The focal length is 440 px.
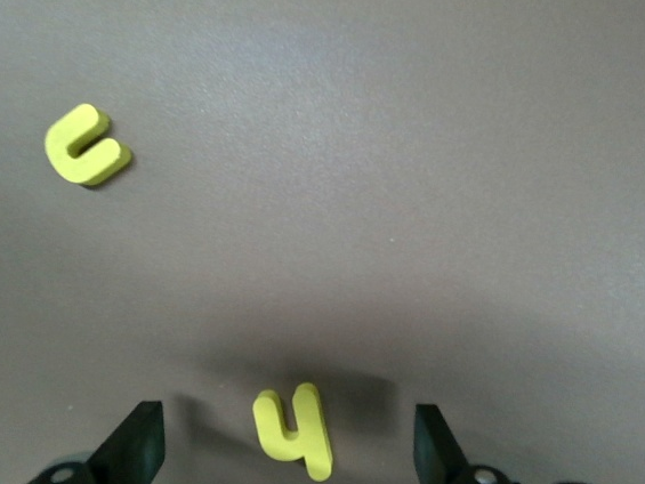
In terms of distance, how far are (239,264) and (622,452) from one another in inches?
6.11

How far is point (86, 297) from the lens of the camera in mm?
167

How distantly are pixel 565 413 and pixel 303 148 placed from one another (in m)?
0.135

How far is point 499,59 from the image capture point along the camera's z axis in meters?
0.156

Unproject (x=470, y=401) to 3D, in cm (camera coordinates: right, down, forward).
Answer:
(5.4, 5.8, 15.9)

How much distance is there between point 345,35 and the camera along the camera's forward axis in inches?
6.29

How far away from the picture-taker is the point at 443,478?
113 millimetres

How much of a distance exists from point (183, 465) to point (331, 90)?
5.95 inches

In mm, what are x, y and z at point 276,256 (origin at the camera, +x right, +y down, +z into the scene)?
(-17, 5, 162)

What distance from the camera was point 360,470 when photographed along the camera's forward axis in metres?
0.162

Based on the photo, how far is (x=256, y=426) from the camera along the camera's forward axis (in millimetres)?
164

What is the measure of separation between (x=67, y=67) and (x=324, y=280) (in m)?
0.125

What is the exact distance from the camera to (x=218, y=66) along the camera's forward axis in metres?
0.163

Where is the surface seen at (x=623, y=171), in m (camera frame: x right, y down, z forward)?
(0.106, -0.025, 0.154)

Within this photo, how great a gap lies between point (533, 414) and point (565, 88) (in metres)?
0.117

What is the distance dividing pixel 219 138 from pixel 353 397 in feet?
0.352

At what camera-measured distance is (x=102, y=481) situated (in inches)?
4.37

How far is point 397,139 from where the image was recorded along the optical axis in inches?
6.25
